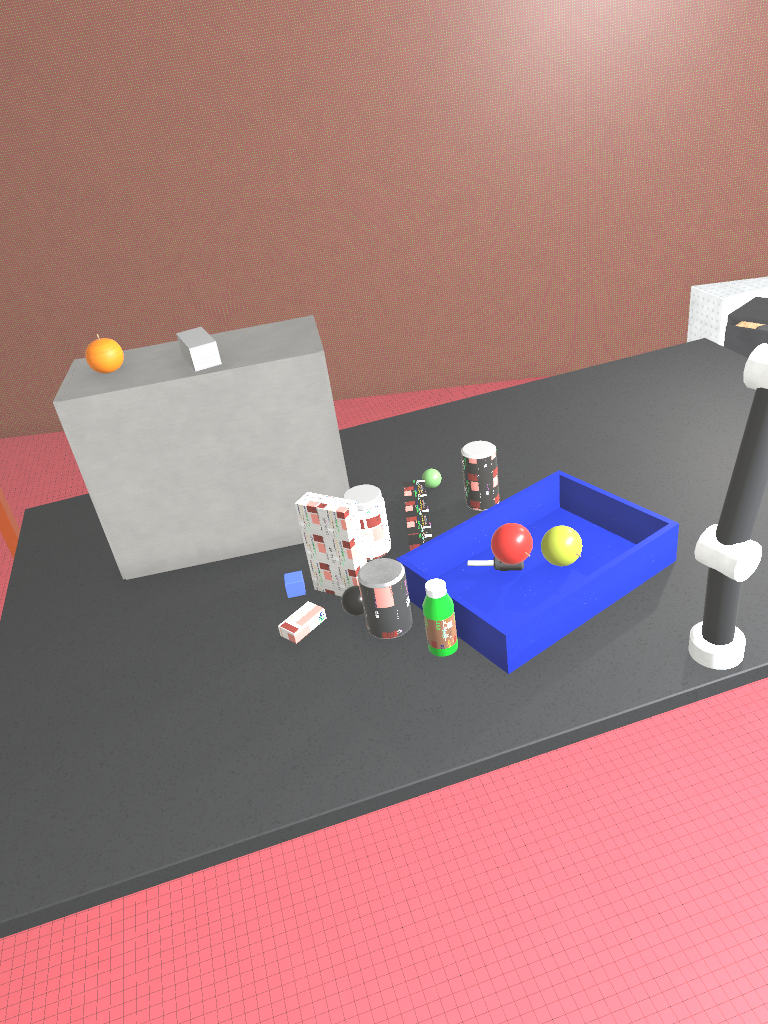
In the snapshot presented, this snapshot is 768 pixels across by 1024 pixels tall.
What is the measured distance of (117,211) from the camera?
3.60 metres

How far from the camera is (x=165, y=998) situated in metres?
1.61

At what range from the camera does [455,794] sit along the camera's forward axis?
1.94 metres

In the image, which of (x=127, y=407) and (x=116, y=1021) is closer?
(x=127, y=407)

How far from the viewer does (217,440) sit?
1.35m

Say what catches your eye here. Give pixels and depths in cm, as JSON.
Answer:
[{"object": "ball", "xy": [352, 601], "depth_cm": 125.0}, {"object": "can", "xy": [480, 475], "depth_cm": 144.8}]

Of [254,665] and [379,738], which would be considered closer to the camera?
[379,738]

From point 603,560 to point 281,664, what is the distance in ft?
1.85

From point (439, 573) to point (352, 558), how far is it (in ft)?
0.54

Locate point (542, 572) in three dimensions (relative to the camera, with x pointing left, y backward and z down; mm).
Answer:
(-267, -1306, 102)

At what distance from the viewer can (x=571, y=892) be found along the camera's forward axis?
168.6 centimetres

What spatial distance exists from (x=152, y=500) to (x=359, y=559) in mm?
401

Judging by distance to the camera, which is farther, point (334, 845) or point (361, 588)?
point (334, 845)

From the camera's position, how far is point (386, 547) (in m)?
1.40

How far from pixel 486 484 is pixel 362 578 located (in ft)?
1.28

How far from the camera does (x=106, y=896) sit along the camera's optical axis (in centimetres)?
93.0

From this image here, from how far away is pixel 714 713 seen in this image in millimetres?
2037

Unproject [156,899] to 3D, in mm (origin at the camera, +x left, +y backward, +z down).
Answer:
(530, -1806, 903)
